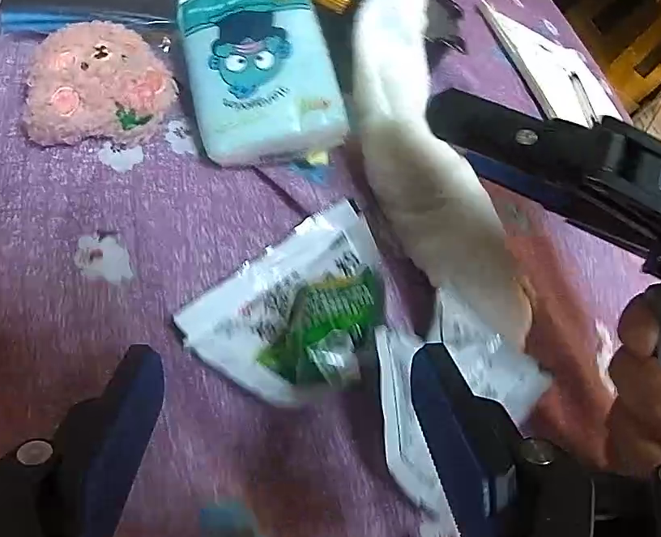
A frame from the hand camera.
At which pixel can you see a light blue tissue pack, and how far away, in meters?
x=258, y=72, 0.180m

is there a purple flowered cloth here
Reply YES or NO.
YES

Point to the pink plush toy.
x=92, y=84

